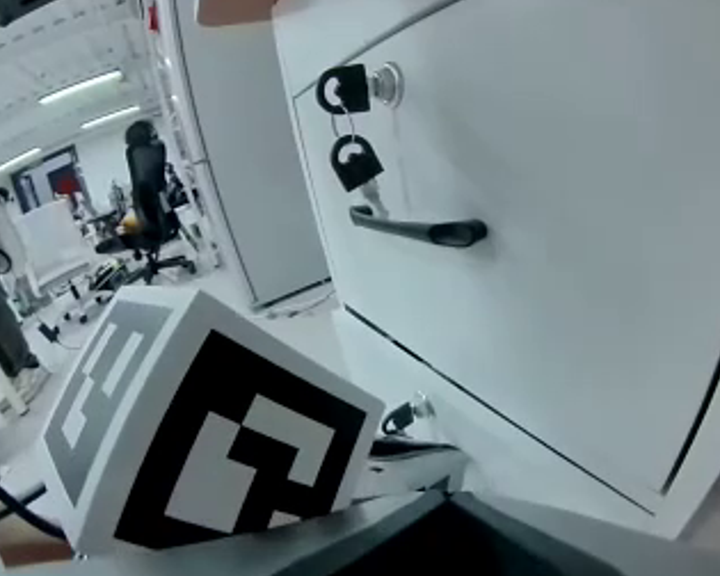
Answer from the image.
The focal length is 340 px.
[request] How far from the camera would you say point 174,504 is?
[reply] 7.5cm
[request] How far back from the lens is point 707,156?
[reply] 5.4cm
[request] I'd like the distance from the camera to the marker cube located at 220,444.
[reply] 8.5cm
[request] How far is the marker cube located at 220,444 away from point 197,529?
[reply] 2.3cm
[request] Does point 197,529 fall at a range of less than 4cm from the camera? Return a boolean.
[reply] False
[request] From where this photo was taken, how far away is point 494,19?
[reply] 9.5cm
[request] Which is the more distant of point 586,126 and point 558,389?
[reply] Point 558,389
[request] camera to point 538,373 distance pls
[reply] 12.9cm
